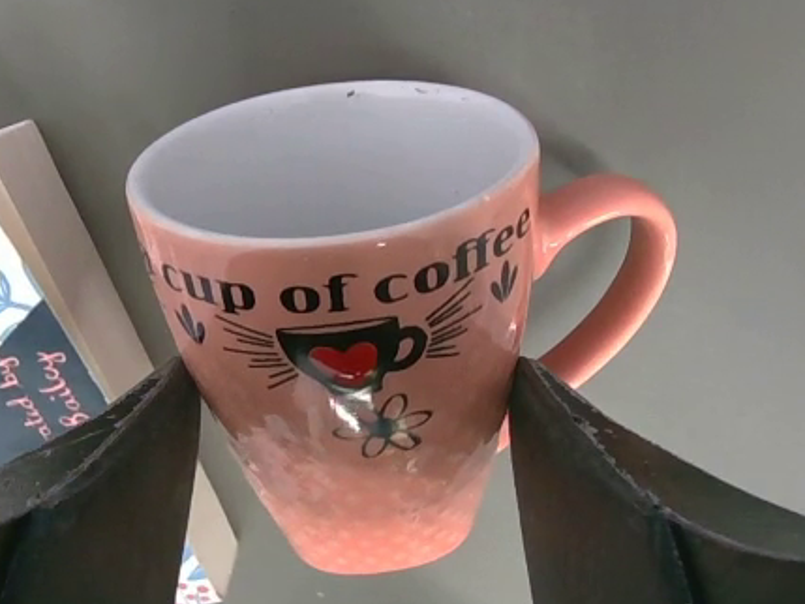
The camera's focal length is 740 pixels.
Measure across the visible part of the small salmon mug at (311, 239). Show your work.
Actual size ≈ 8.3 cm
Edge pixels: (177, 128), (506, 399)
Size in pixels = sqrt((506 - 177)^2 + (399 - 128)^2) = 426 px
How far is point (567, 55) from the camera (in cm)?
15.5
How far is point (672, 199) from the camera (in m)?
0.17
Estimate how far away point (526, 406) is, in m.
0.13
